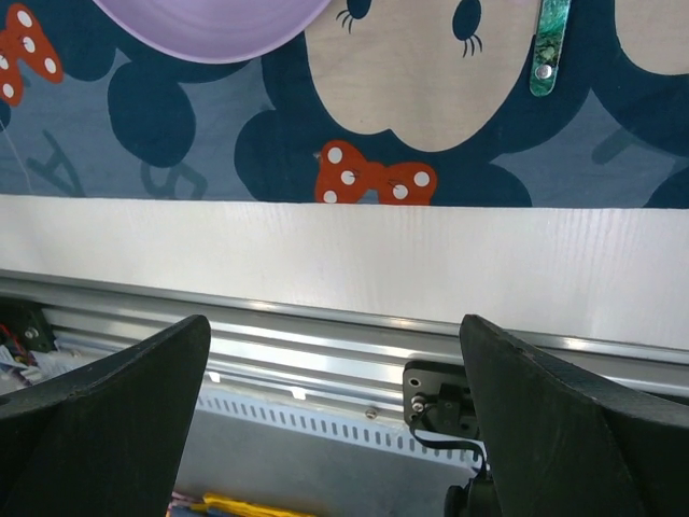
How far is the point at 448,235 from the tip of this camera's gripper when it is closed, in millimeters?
146

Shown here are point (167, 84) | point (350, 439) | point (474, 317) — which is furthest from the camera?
point (350, 439)

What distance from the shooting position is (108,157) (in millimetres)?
325

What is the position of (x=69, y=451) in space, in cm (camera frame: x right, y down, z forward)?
(-4.7, 3.3, 7.2)

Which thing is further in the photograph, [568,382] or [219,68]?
[219,68]

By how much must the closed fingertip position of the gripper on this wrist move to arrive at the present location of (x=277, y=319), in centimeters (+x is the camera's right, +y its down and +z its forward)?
(-5.4, 2.9, 21.3)

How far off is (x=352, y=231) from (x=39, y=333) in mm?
408

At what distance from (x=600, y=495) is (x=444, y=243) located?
0.21m

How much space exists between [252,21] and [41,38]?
17.2 cm

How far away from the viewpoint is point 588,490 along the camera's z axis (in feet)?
0.24

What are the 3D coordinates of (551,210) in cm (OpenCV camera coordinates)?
(12.0, -3.0, 24.3)

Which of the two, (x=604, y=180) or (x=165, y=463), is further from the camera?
(x=604, y=180)

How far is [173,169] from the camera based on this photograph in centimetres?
31.0

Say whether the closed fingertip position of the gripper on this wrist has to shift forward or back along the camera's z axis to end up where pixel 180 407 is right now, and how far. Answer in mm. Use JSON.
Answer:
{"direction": "back", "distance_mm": 28}

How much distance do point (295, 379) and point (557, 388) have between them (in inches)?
12.90

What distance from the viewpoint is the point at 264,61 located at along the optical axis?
25.0 cm

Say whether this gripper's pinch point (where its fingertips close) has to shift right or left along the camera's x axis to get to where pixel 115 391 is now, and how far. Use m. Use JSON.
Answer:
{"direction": "left", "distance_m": 0.044}

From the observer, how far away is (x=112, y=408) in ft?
0.28

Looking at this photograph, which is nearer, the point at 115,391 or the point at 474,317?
the point at 115,391

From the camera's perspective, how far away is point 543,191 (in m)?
0.24

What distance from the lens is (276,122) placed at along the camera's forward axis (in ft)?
0.88

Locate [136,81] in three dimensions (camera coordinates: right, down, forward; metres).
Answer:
(-0.142, -0.123, 0.284)

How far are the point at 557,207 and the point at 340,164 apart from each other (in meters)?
0.13

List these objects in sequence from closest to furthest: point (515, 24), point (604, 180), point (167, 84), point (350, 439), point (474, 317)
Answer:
point (474, 317) → point (515, 24) → point (604, 180) → point (167, 84) → point (350, 439)

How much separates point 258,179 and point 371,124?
9.0 centimetres

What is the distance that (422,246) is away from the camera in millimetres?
282

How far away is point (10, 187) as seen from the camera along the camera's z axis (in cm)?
37.6
